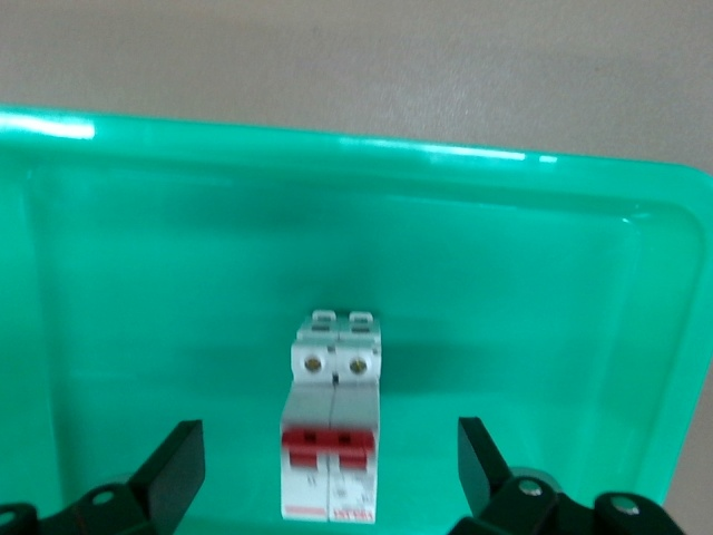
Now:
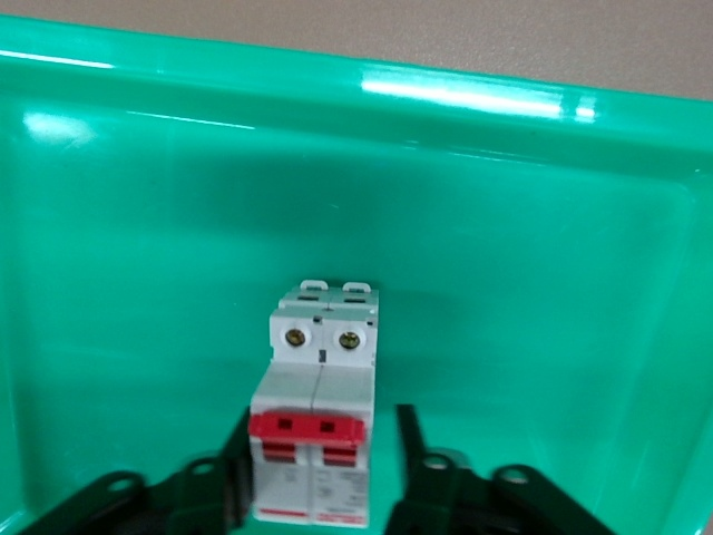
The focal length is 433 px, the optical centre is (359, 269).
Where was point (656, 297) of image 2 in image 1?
[612, 312]
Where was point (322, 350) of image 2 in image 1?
[335, 374]
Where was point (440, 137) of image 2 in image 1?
[425, 189]
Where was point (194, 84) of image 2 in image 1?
[215, 157]
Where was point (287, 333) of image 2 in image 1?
[306, 361]
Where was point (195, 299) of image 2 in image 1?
[220, 330]
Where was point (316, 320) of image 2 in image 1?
[330, 350]
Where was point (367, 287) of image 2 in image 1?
[369, 316]
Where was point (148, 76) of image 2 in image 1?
[175, 152]
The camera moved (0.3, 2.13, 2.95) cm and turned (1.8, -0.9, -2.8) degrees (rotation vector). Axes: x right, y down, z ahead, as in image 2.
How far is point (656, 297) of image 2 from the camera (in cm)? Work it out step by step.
Match in image 1: (612, 312)
Lens distortion: small
Without the rotation = (612, 312) rotated by (-1.8, 0.9, 2.8) degrees = (619, 339)
Parallax in y = 339 - 297 = 42 px
Pixels from centre = 339 - 269 = 70 px
Depth = (focal length * move down - pixels from centre * move ahead) / parallax = (433 * 2.13 - 70 * 2.95) / 42 = (922.29 - 206.5) / 42 = 715.79 / 42 = 17.0 cm
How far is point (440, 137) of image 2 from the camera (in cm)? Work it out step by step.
Match in image 1: (425, 189)
Lens distortion: small
Without the rotation = (425, 189) rotated by (-1.8, 0.9, 2.8) degrees = (435, 206)
Parallax in y = 206 - 137 = 69 px
Pixels from centre = 206 - 269 = -63 px
Depth = (focal length * move down - pixels from centre * move ahead) / parallax = (433 * 2.13 - (-63) * 2.95) / 69 = (922.29 - (-185.85)) / 69 = 1108.14 / 69 = 16.1 cm
